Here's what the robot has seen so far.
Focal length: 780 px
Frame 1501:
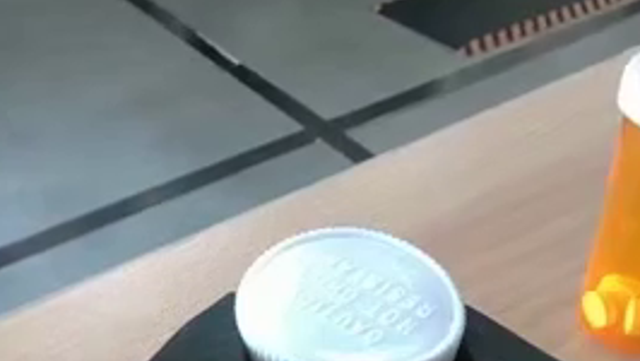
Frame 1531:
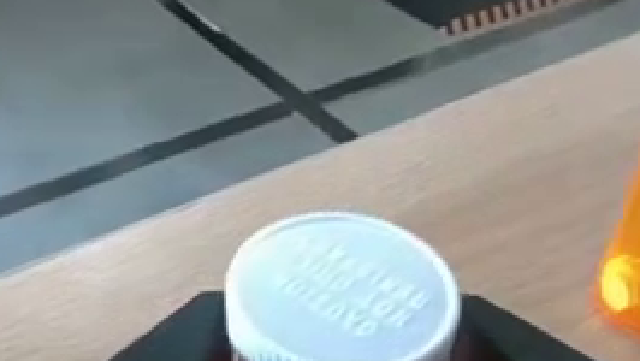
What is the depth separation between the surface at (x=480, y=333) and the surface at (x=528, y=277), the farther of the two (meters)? 0.09 metres
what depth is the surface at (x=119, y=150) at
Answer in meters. 1.84 metres
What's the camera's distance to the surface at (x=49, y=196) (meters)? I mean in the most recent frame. 1.69 metres
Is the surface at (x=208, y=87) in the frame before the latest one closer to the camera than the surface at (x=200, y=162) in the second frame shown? no
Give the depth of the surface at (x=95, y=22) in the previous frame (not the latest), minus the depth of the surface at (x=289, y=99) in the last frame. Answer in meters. 0.58 metres
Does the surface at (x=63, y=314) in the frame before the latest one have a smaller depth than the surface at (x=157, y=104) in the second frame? yes
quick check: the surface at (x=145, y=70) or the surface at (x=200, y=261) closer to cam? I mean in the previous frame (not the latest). the surface at (x=200, y=261)
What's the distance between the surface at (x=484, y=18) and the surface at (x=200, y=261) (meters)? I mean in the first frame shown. 2.60 metres
